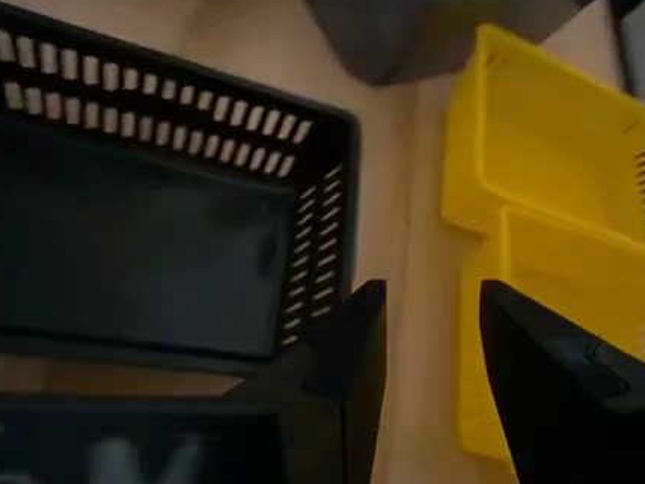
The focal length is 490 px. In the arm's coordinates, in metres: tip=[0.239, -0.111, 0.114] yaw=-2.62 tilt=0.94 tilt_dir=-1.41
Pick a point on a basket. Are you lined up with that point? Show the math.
Basket: pixel (565, 151)
Where the gripper would land if lowered straight down: (290, 391)
Offset right in the picture ≈ 0.182 m
Offset up in the picture ≈ 0.179 m
Picture right, in the arm's axes = (cos(yaw), sin(yaw)) = (cos(-2.62), sin(-2.62)) = (-0.867, -0.498)
Picture up, in the arm's axes = (-sin(yaw), cos(yaw)) = (0.498, -0.867)
Move = offset right × picture right + offset up × picture up = 0.182 × (-0.867, -0.498) + 0.179 × (0.498, -0.867) = (-0.069, -0.246) m
Target = tip + move = (0.239, -0.111) + (-0.069, -0.246) = (0.170, -0.357) m
Length of the move = √((-0.069)² + (-0.246)²) = 0.255 m
Lined up (within 0.02 m)? 0.255 ≥ 0.02, so no
